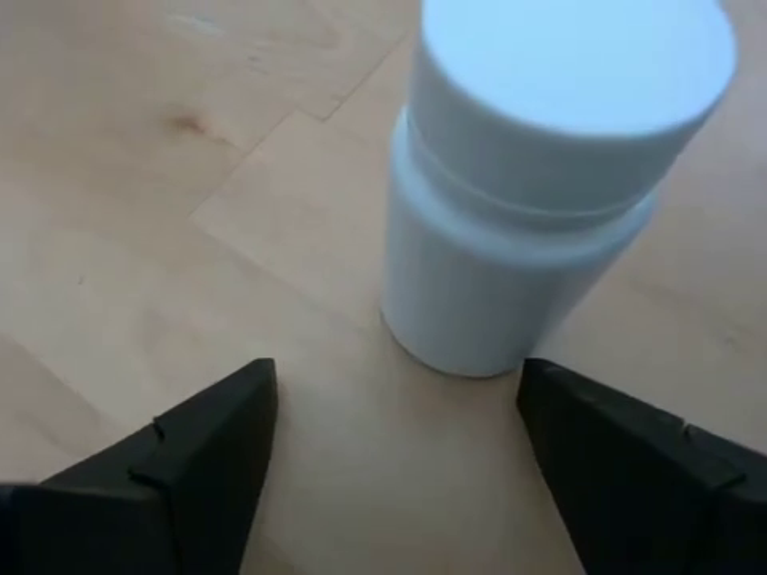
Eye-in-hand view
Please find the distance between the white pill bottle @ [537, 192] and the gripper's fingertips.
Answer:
Around 6.2 cm, I'd say.
